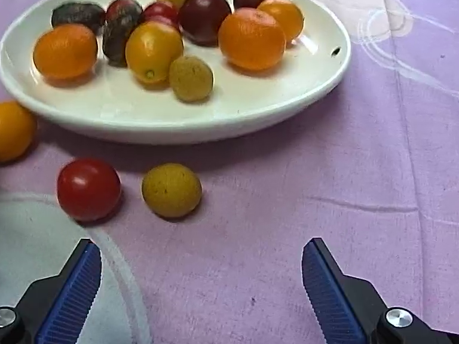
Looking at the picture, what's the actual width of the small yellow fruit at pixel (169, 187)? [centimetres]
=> Around 2.8 centimetres.
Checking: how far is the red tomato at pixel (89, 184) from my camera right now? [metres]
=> Around 0.160 metres.
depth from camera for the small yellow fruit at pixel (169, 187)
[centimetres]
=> Around 16.4 centimetres.
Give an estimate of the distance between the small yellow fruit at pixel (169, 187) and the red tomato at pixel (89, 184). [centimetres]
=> Around 3.6 centimetres.
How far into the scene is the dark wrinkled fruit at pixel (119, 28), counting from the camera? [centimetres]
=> Around 23.3 centimetres.
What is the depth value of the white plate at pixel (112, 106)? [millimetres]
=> Around 222 millimetres.
